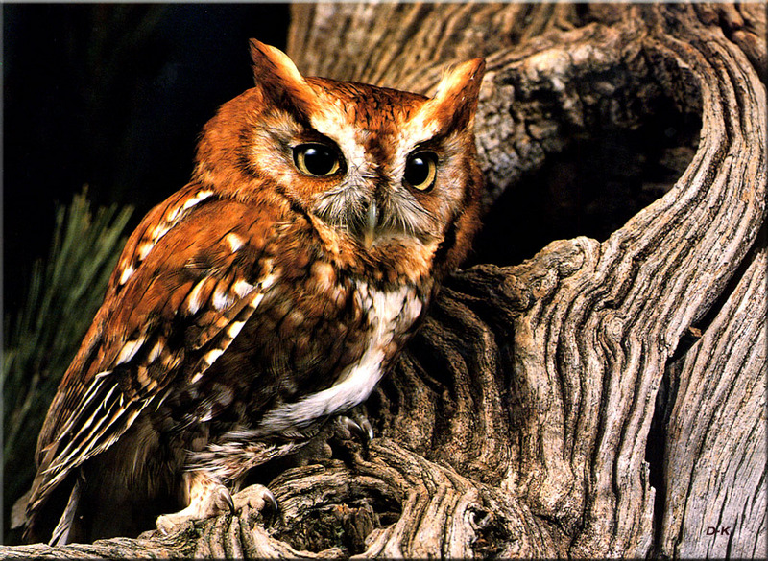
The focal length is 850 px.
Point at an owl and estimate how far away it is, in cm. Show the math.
Position in the image: (259, 297)
Opposite edges: (52, 543), (474, 59)
Apparent span = √((474 − 52)² + (543 − 59)²) = 642 px
Real span ≈ 21.5 cm
Depth = focal length × real span ÷ apparent span = 850 × 21.5 ÷ 642 = 28.5 cm
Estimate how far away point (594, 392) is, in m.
0.29
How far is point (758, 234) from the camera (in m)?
0.32
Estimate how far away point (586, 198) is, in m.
0.35
